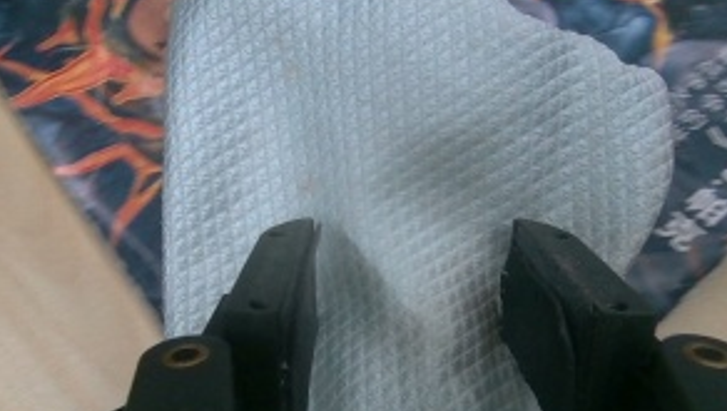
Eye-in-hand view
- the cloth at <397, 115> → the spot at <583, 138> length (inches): 1.3
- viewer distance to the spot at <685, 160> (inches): 4.8
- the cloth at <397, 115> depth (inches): 3.7
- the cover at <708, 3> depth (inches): 5.5
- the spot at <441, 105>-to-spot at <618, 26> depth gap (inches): 1.6
